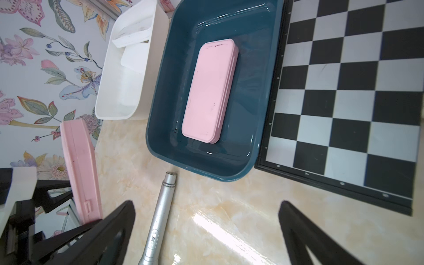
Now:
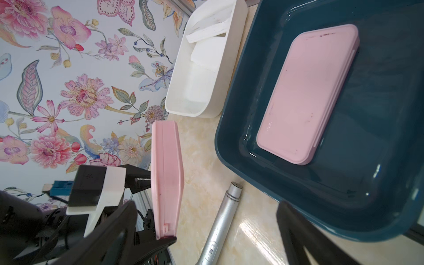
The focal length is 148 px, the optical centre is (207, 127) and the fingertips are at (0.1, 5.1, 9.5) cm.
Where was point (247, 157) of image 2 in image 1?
[177, 147]
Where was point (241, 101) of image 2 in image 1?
[166, 99]
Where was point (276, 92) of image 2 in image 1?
[192, 90]
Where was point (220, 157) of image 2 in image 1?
[151, 150]
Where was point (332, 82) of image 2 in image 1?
[223, 79]
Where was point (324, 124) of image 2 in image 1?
[223, 110]
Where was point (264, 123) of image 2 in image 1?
[185, 115]
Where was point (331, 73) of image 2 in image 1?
[222, 73]
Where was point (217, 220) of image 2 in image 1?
[157, 209]
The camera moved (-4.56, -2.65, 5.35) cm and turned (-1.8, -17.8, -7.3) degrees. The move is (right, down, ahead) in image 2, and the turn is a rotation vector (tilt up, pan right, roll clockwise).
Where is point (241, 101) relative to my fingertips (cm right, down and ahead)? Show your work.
In image 1: (166, 99)
Lens distortion: small
Without the rotation = (166, 99) rotated by (1.8, 17.8, 7.3) degrees = (217, 93)
Parallax in x = 217 - 241 = -24 px
Pixels from centre = 217 - 207 = 10 px
Depth = (focal length × move right - pixels from centre × move ahead) / parallax = (148 × (-4.56) - 10 × 5.35) / (-24) = (-674.88 - 53.5) / (-24) = -728.38 / (-24) = 30.3 cm
Right of the camera ≈ 7.0 cm
Down from the camera ≈ -5.0 cm
Offset = (right, down, depth) - fingertips = (7.0, -5.0, 30.3) - (0.1, 5.1, 9.5) = (6.9, -10.1, 20.8) cm
Would closing now pinch that exact spot? no
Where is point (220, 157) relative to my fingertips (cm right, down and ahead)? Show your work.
In image 1: (151, 150)
Lens distortion: small
Without the rotation = (151, 150) rotated by (1.8, 17.8, 7.3) degrees = (197, 140)
Parallax in x = 197 - 220 = -23 px
Pixels from centre = 197 - 207 = -10 px
Depth = (focal length × move right - pixels from centre × move ahead) / parallax = (148 × (-4.56) - (-10) × 5.35) / (-23) = (-674.88 - (-53.5)) / (-23) = -621.38 / (-23) = 27.0 cm
Right of the camera ≈ 2.4 cm
Down from the camera ≈ 5.1 cm
Offset = (right, down, depth) - fingertips = (2.4, 5.1, 27.0) - (0.1, 5.1, 9.5) = (2.3, 0.0, 17.5) cm
Would closing now pinch that exact spot? no
